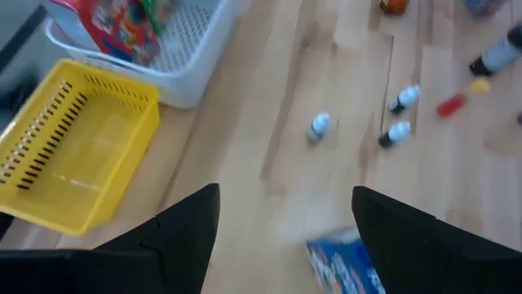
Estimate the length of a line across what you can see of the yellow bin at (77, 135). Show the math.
True size ≈ 15.4 cm
Opposite edges: (47, 226), (99, 69)
Size in the image = sqrt((99 - 47)^2 + (226 - 69)^2) = 165 px
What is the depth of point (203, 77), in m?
0.302
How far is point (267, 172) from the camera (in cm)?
30.4
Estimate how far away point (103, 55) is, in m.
0.241
